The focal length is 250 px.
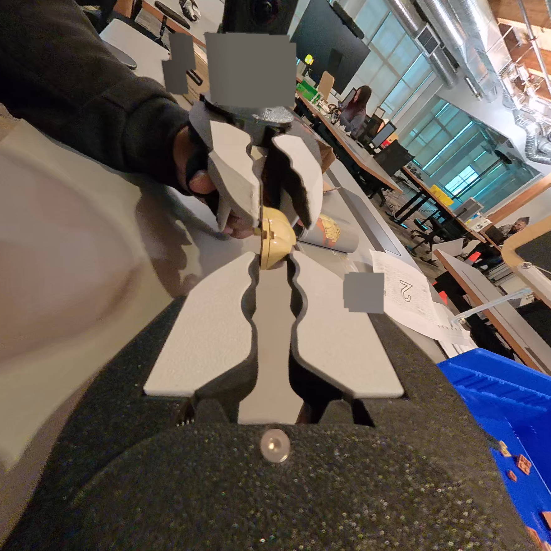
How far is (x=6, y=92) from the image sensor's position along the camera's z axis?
0.228 meters

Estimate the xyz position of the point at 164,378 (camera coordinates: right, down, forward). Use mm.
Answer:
(-29, 27, 66)

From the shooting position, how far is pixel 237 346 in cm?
7.5

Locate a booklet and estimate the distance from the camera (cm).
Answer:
[405,291], 45.9 cm

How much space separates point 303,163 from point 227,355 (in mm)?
144

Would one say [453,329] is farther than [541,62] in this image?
No

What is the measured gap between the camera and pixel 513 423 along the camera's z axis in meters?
0.371

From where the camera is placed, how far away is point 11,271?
151 millimetres

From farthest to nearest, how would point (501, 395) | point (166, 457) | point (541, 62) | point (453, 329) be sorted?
point (541, 62), point (453, 329), point (501, 395), point (166, 457)

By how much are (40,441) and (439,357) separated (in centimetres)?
46.8

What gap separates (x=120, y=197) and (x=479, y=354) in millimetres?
353

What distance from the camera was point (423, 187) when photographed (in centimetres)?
420.7

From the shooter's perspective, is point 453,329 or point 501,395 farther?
point 453,329

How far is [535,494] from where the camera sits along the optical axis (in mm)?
305

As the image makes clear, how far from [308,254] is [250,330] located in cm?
29.3

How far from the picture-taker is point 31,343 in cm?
13.6

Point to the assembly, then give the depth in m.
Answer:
(277, 236), 0.133 m

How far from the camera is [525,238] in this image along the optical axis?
18.70 inches

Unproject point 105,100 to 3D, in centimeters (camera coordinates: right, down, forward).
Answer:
(-16.0, -16.4, 23.2)
